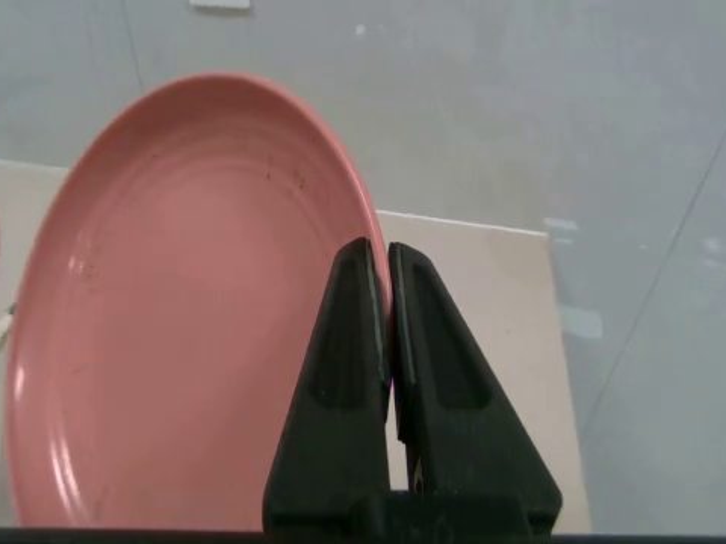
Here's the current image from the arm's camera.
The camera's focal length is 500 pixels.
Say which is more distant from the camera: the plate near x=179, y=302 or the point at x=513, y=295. The point at x=513, y=295 sits farther back.
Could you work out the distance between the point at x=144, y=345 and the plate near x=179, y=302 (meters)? It comes to 0.023 meters.
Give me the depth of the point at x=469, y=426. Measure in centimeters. 7.8 centimeters.
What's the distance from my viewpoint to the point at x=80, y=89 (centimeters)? Approximately 76.1 centimeters.
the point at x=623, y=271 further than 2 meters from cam Nope.
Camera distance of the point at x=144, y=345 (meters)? 0.184 meters from the camera.
